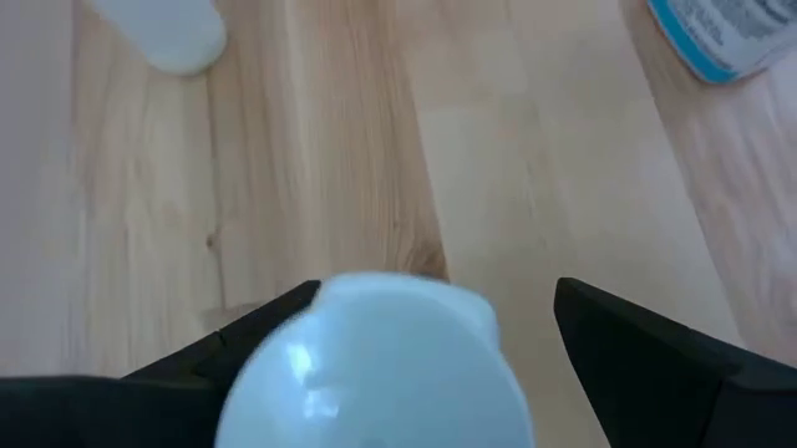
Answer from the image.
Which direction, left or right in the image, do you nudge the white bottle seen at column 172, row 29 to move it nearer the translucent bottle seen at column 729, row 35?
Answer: Right
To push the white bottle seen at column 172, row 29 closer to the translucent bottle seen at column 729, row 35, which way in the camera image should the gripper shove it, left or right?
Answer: Right
